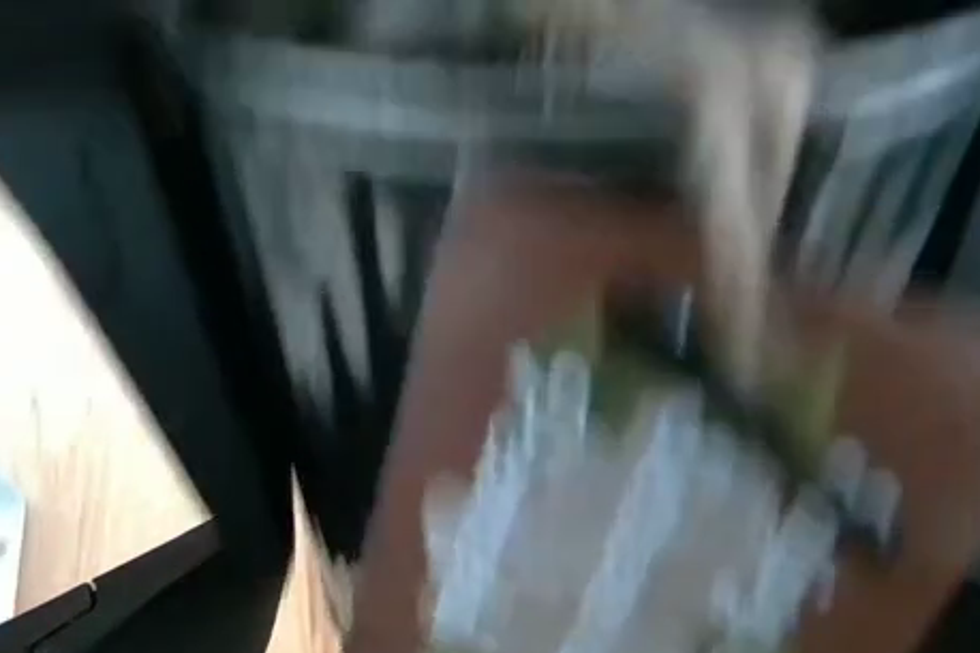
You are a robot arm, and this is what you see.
(1) What is the full left/right, up/down, forward/back move of the jaws toward the tag at (630, 493) in centimeters? Answer in JSON. Positive means right and down and forward.
Solution: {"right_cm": 0.5, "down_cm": -2.7, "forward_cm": -4.3}
